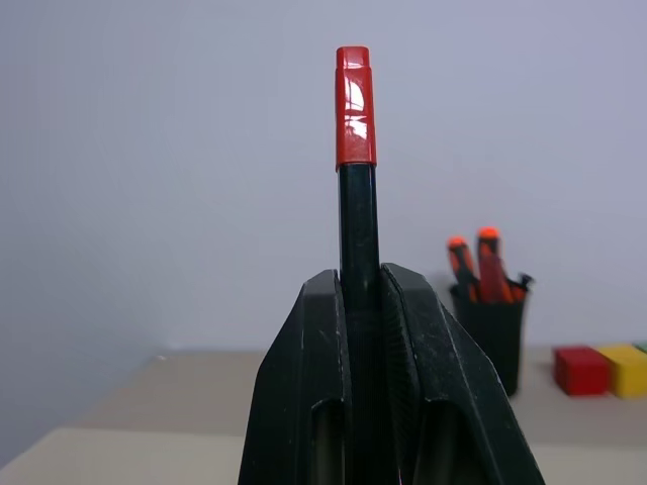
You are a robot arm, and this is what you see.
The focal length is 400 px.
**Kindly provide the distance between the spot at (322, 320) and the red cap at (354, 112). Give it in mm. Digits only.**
61

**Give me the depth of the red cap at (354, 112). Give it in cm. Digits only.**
10.8

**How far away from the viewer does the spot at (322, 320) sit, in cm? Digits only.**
7.3

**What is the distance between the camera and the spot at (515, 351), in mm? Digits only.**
431

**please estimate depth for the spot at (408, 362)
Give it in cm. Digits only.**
6.4

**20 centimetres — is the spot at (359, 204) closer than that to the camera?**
Yep

